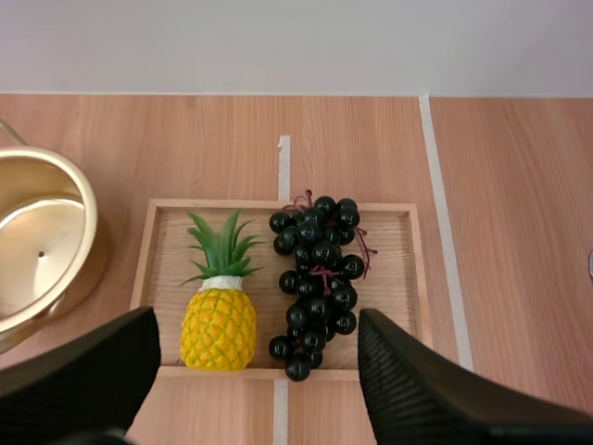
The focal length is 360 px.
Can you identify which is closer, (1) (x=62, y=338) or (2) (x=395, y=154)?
(1) (x=62, y=338)

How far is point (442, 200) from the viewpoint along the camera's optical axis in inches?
14.76

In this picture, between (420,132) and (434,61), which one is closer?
(434,61)

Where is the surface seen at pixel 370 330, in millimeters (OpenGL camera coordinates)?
(21, -31, -105)

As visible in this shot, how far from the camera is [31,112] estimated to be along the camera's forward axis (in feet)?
1.359

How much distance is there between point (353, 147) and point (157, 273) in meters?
0.240

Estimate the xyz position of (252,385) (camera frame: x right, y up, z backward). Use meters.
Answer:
(-0.041, -0.139, -0.311)

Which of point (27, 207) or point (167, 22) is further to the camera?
point (27, 207)

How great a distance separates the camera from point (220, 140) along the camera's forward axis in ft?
1.317

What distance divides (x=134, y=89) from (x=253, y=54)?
0.503 feet

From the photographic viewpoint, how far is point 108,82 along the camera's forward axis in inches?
16.07

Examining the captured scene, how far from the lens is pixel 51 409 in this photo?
6.8cm

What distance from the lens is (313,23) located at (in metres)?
0.335

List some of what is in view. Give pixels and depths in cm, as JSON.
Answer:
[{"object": "tray", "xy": [389, 277], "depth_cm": 33.8}, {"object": "pineapple", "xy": [220, 311], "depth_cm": 27.1}, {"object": "pot", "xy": [37, 251], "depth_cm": 34.8}, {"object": "grapes", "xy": [316, 274], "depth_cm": 29.4}]

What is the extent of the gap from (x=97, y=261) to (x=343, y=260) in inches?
8.61

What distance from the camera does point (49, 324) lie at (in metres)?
0.330

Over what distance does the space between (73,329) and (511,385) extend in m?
0.396

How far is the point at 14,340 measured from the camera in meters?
0.248
